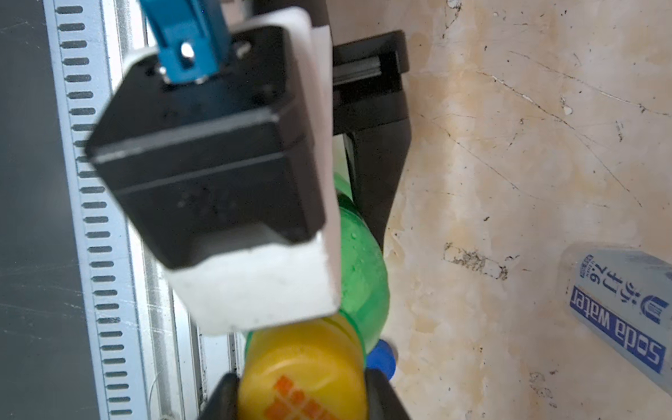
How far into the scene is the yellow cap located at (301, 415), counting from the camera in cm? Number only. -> 8.5
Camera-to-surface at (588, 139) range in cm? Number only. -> 31.1
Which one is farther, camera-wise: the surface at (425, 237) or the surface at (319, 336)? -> surface at (425, 237)
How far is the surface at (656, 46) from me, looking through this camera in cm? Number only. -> 30.1
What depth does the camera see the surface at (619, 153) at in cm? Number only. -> 31.7
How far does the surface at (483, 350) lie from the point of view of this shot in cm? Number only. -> 34.3
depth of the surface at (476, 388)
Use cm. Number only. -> 35.0
